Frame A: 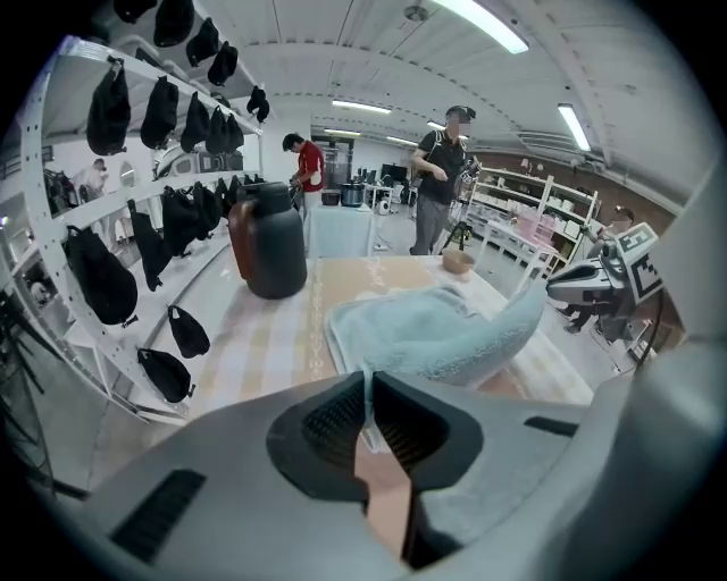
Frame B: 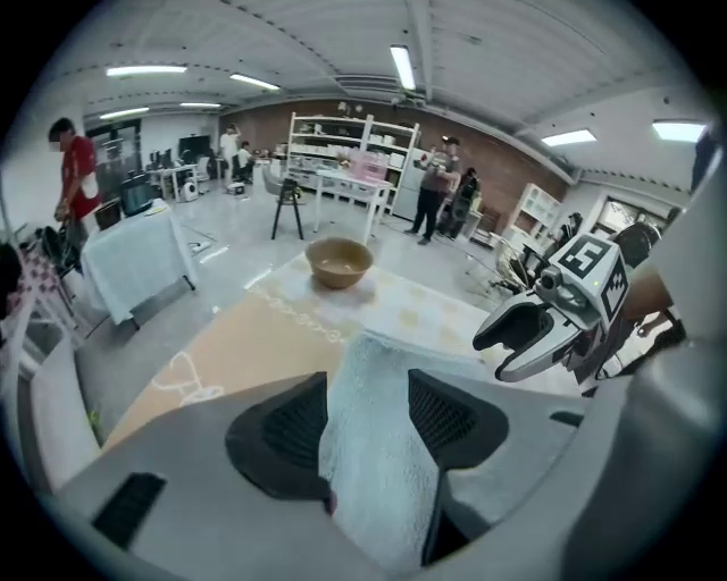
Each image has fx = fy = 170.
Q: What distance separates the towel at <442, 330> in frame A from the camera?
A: 0.9 ft
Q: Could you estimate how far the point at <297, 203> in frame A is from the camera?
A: 7.5 ft
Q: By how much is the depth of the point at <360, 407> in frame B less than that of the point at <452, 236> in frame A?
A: 5.9 ft
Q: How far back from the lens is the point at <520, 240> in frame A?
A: 4.7 ft
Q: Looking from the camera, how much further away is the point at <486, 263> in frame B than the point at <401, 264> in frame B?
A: 2.4 ft
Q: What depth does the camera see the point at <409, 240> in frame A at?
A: 10.0 ft
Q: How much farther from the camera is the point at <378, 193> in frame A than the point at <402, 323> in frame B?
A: 15.2 ft
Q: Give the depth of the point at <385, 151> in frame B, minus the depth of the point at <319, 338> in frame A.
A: 9.1 ft
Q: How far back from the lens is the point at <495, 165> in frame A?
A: 10.4 ft
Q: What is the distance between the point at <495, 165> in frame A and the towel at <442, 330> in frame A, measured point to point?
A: 17.8 ft
